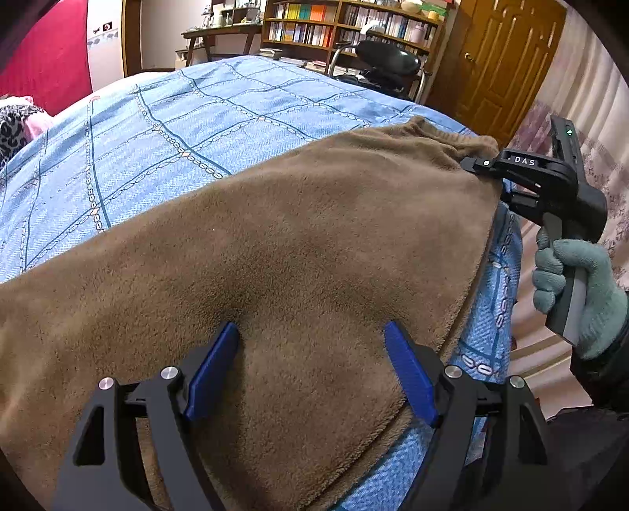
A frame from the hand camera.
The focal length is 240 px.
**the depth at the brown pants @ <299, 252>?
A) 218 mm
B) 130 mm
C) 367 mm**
B)

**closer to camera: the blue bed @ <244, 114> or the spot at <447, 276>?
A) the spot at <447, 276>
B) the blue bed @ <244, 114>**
A)

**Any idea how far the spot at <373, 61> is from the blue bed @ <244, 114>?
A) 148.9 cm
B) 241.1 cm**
A)

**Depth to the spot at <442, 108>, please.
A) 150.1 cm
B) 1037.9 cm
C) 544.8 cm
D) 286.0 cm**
A)

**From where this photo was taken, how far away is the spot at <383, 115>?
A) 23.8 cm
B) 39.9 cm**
B)

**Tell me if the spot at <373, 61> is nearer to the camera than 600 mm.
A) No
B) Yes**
A)

